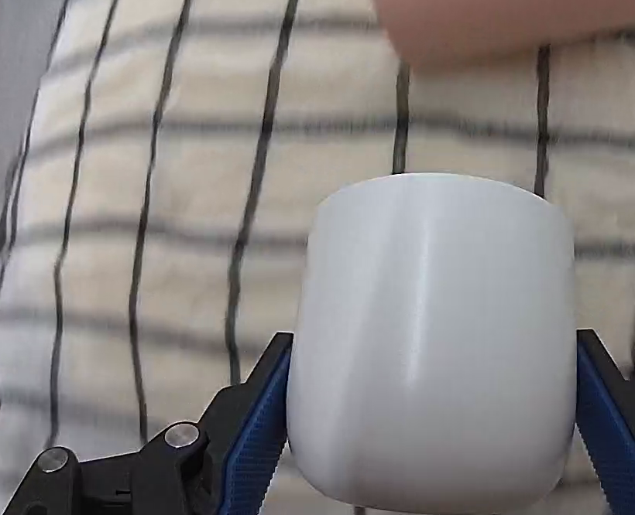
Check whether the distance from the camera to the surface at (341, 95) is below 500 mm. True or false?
True
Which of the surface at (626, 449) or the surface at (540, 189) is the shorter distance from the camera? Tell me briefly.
The surface at (626, 449), I think.
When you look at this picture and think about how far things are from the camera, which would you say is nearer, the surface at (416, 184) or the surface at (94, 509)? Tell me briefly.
That would be the surface at (94, 509).
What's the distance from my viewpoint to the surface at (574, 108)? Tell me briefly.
Maybe 169 mm.
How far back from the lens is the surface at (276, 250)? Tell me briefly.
213 mm from the camera.
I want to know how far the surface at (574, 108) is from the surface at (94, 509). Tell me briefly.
206 mm or so.
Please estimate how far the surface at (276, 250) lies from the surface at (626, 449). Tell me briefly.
About 168 mm, straight-line.
